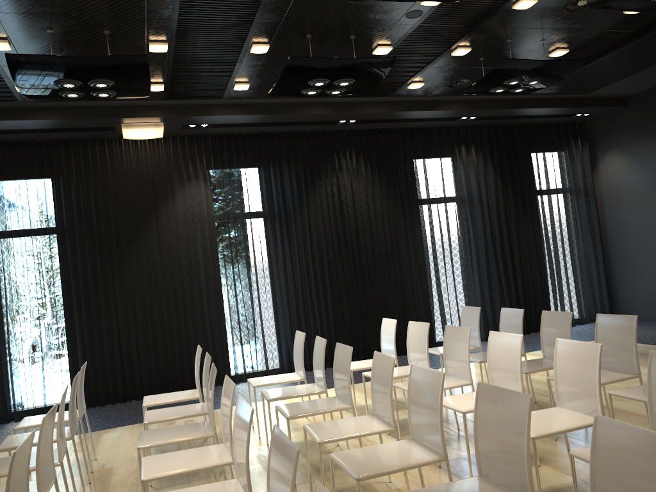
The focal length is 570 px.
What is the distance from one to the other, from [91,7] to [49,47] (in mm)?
894

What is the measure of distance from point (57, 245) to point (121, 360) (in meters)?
1.69

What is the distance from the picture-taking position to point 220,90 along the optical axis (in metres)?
6.74

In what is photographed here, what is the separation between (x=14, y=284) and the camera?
23.3 ft

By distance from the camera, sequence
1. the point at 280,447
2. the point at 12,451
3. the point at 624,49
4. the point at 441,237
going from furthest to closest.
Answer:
the point at 441,237 → the point at 624,49 → the point at 12,451 → the point at 280,447

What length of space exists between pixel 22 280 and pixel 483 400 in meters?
6.47

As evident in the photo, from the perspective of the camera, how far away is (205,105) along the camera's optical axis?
23.4 ft

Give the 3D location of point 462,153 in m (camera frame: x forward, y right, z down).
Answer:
(9.07, 2.15, -1.48)

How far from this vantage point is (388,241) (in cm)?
860

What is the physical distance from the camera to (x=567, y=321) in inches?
185

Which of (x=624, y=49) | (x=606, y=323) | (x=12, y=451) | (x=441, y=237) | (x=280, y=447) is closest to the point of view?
(x=280, y=447)

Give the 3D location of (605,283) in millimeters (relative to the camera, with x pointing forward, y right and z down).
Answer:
(9676, 4730, 638)

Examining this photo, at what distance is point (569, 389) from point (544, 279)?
6371 mm

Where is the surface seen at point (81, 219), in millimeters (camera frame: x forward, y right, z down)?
(7366, -3202, -345)

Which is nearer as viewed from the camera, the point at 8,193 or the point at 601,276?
the point at 8,193

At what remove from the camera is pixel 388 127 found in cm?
882

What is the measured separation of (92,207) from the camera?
24.1ft

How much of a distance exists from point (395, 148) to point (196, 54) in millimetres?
3915

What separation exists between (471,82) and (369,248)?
2719 millimetres

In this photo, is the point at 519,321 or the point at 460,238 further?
the point at 460,238

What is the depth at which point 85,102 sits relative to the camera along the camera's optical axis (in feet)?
21.6

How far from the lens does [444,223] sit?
892 centimetres

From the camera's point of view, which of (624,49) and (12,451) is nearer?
(12,451)
